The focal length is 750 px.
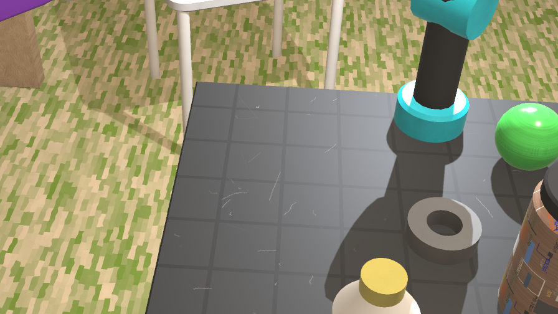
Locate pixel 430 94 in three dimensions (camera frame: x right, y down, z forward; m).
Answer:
(0.153, -0.063, 0.760)

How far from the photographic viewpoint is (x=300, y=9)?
8.314 ft

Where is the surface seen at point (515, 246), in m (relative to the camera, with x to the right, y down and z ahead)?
(0.185, 0.070, 0.586)

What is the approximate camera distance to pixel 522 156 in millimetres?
721

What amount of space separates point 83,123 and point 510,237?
154.1cm

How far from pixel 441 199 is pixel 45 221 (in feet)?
4.166

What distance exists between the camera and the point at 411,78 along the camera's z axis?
2254 mm

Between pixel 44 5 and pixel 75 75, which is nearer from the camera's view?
pixel 75 75

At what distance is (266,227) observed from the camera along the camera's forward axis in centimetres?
68.3

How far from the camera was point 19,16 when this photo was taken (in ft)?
6.506

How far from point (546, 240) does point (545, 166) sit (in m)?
0.211

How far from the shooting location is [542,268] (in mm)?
551

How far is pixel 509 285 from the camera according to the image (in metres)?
0.597

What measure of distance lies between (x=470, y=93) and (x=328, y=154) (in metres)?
1.542

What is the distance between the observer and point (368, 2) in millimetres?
2591

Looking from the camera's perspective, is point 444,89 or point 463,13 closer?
point 463,13

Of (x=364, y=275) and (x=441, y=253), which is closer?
(x=364, y=275)
